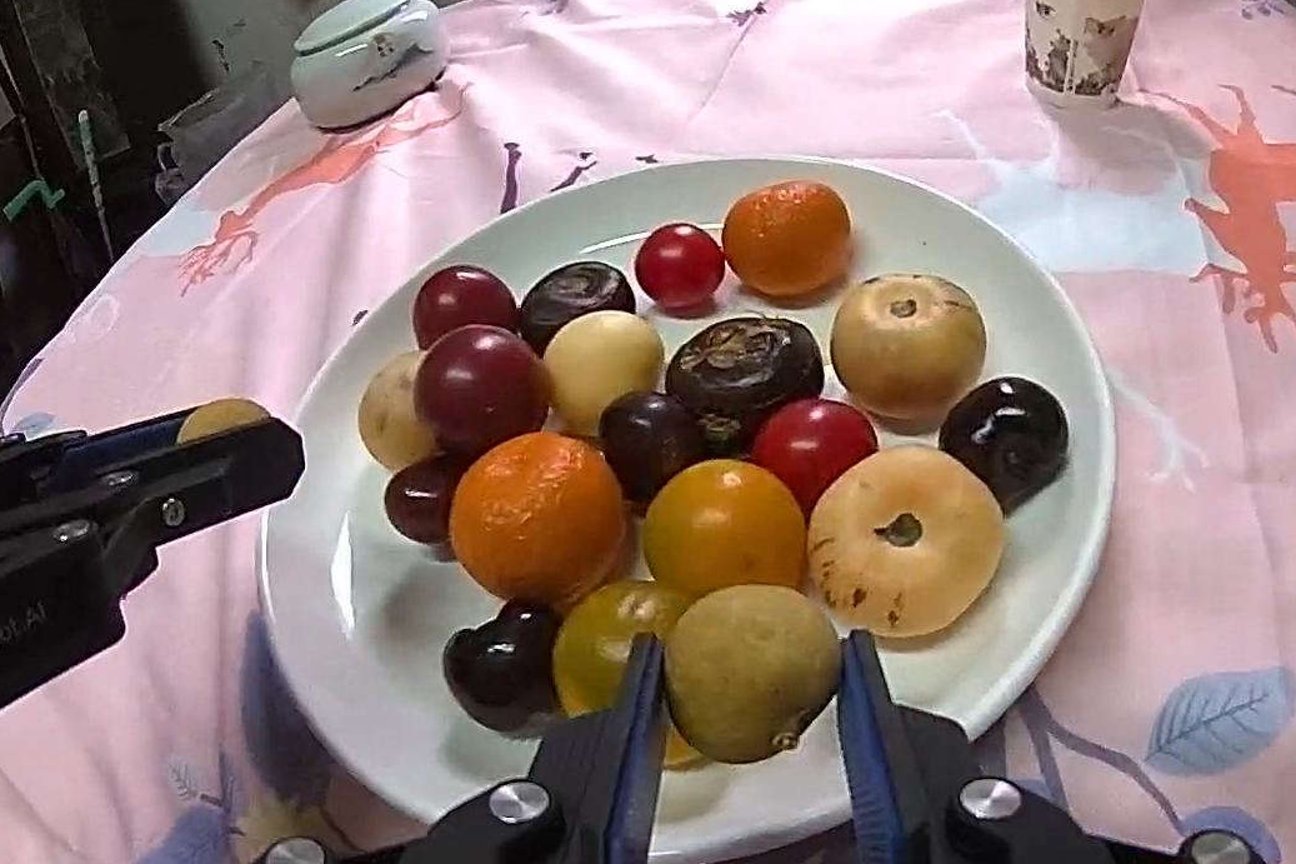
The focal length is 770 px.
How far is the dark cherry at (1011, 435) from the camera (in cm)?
19.7
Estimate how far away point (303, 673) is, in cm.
17.0
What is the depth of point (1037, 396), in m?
0.18
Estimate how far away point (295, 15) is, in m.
1.11
